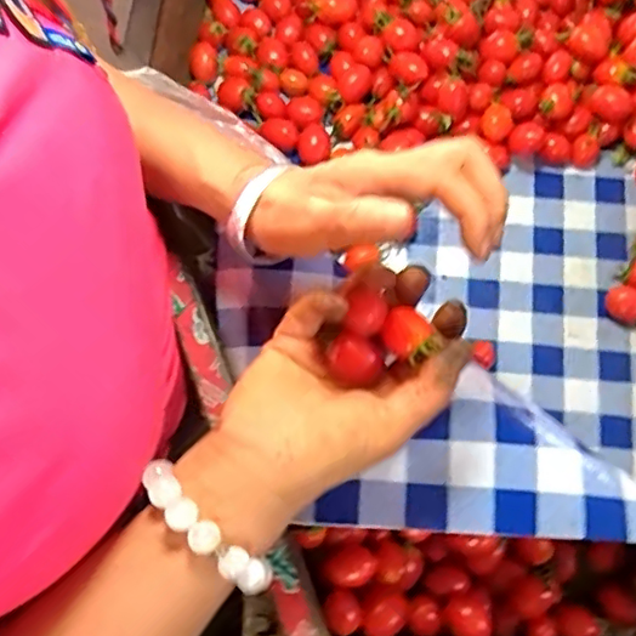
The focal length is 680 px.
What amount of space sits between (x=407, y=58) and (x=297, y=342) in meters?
0.307

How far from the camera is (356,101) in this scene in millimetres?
557

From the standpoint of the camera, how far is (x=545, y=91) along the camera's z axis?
0.537m

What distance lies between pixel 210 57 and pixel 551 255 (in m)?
0.324

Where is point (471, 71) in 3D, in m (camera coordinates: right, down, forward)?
(0.123, -0.196, 0.543)

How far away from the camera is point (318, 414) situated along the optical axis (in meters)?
0.320

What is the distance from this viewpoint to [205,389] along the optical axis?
40.6 centimetres

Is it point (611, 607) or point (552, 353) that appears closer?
point (611, 607)

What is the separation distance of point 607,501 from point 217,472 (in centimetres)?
21.4

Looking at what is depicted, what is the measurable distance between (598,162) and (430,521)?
352mm

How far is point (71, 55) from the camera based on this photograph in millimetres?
317

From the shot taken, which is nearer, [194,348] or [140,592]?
[140,592]

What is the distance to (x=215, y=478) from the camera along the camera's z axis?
0.316 m

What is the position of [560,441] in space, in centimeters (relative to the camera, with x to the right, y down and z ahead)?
(14.1, 7.2, 38.4)

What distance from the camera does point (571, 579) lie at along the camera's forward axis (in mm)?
432

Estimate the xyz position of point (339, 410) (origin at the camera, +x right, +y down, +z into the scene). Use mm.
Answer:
(10, 44, 319)

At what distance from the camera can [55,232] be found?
276 mm

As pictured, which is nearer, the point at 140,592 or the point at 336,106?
the point at 140,592

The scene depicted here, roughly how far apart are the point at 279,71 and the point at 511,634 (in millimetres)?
458

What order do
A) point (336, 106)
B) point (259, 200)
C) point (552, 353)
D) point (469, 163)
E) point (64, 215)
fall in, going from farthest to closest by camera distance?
point (336, 106)
point (552, 353)
point (259, 200)
point (469, 163)
point (64, 215)

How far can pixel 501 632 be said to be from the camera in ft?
1.380

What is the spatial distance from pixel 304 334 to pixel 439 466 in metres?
0.108

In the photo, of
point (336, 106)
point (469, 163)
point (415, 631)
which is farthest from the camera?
point (336, 106)
